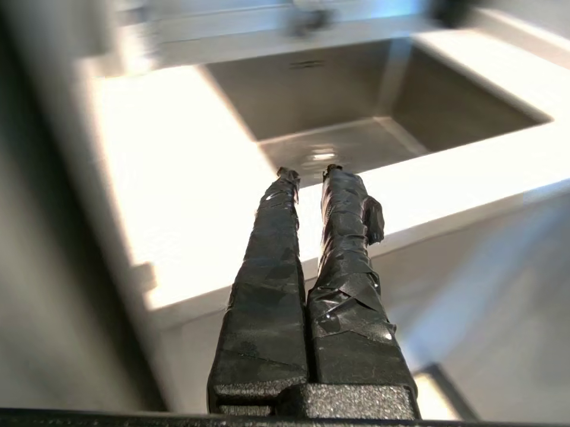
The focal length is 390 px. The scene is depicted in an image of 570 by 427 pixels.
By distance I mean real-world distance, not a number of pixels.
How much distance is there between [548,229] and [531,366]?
311 mm

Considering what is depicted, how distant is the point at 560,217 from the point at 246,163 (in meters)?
0.559

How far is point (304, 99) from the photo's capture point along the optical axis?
0.876 metres

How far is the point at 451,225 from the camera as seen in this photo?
487mm

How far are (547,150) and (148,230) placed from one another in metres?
0.557

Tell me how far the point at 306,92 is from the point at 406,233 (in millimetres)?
518

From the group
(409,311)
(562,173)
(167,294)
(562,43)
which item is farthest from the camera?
(562,43)

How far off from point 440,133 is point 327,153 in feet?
0.794

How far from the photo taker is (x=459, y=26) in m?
0.911

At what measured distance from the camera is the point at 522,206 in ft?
1.888

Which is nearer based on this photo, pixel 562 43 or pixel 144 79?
pixel 144 79

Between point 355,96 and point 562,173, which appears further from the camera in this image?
point 355,96

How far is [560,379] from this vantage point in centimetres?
76.9

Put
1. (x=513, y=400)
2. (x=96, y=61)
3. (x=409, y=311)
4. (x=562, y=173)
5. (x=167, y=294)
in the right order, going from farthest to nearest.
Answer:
(x=513, y=400)
(x=409, y=311)
(x=96, y=61)
(x=562, y=173)
(x=167, y=294)

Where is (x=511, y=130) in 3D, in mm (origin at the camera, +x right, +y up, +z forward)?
(399, 146, 710)

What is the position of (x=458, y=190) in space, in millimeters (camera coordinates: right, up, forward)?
(213, 28, 491)

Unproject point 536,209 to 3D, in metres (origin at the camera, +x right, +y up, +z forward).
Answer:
(0.386, 0.005, 0.619)

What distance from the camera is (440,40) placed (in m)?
0.858

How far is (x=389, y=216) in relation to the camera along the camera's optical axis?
0.448 meters

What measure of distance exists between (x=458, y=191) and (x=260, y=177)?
0.244m

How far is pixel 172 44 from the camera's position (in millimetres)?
749

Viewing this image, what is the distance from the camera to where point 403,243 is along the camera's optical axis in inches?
18.24
